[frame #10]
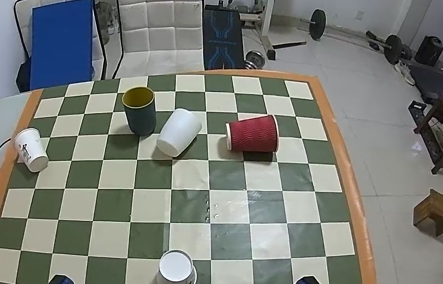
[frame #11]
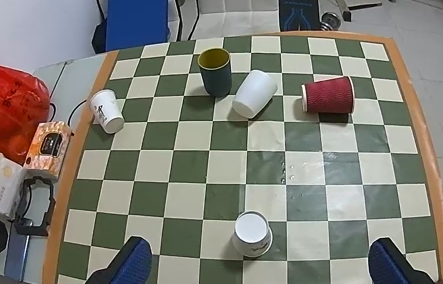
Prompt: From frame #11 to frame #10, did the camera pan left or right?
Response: right

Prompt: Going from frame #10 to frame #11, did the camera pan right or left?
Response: left

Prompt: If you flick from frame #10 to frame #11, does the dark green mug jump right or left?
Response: right

